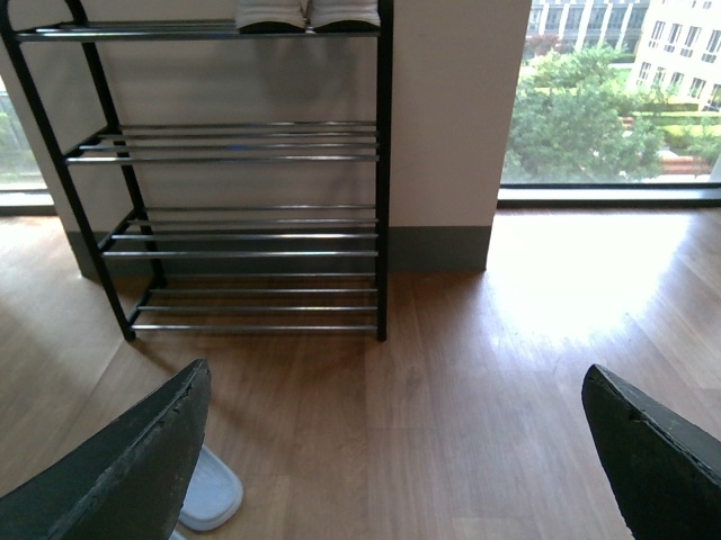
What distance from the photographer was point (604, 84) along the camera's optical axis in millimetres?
1233

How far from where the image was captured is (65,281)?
106.8cm

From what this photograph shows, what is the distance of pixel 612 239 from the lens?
1.25 m

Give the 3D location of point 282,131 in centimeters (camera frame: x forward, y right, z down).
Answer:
(87.4, -15.3, -28.2)

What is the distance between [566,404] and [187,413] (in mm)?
788

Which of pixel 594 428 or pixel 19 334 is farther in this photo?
pixel 19 334

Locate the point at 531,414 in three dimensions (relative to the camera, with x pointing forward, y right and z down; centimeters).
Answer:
(73.3, 28.0, 22.9)

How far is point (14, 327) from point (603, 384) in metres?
1.13

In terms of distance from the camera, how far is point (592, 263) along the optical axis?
113.9 cm

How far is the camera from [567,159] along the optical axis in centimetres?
134.5

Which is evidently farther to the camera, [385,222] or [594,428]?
[385,222]

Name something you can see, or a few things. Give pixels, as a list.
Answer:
- sneakers [328, 15]

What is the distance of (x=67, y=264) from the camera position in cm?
113.5

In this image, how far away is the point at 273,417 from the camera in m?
0.73

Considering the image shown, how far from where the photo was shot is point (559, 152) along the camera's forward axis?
1336 mm

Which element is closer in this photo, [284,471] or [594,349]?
[284,471]

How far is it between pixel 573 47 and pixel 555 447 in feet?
3.42

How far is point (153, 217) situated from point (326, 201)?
0.39 m
